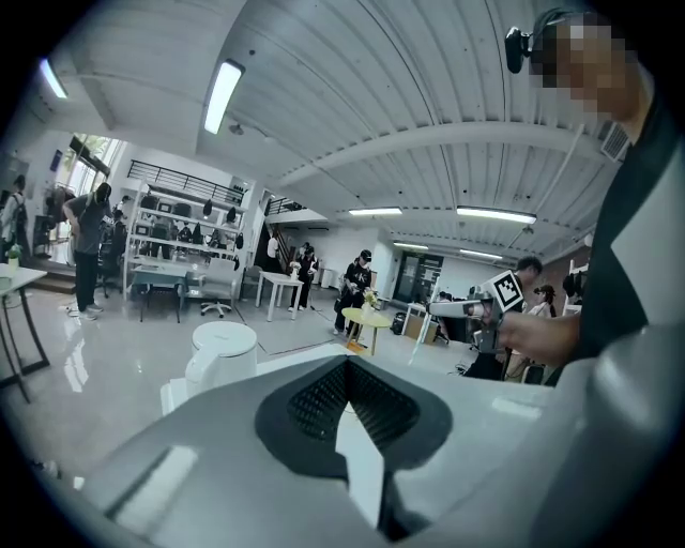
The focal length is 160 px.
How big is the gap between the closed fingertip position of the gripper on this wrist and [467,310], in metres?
0.281

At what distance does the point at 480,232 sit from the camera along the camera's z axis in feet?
10.659

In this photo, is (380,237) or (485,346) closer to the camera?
(485,346)

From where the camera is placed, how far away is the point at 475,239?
3712 millimetres

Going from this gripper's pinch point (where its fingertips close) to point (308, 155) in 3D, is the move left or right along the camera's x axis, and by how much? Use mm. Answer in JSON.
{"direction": "left", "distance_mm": 584}

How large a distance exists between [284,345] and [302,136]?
289.0 centimetres

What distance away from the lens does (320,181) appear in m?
3.067

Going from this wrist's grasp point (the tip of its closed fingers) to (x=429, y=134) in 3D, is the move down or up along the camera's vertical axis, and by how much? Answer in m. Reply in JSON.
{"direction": "up", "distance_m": 1.495}

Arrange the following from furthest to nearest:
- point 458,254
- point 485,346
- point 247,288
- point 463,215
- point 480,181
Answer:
1. point 458,254
2. point 247,288
3. point 463,215
4. point 480,181
5. point 485,346

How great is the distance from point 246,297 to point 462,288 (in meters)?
6.155

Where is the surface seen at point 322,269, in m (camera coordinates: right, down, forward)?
(-0.709, -0.223, 5.297)

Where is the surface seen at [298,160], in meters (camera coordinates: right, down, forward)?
(-0.808, -2.038, 2.431)

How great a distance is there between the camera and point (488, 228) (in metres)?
2.874

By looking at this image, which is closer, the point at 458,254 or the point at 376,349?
the point at 376,349

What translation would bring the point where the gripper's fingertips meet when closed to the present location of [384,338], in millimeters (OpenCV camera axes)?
(801, 1202, 2951)

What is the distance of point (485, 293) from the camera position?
0.871 feet

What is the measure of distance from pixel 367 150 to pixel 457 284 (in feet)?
15.636

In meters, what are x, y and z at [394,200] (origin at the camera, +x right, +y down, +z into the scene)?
(1.071, -1.611, 3.195)

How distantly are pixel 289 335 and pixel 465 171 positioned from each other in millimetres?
3463

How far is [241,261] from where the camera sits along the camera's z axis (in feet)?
10.037

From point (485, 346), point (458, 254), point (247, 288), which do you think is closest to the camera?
point (485, 346)

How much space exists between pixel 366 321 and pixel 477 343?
1.422m

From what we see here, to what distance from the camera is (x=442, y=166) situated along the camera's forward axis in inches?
69.53

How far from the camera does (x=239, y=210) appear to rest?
265.0 centimetres

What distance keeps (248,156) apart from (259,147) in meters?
0.518

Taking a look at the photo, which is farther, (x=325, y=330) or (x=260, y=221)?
(x=260, y=221)

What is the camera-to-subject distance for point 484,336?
0.254 metres
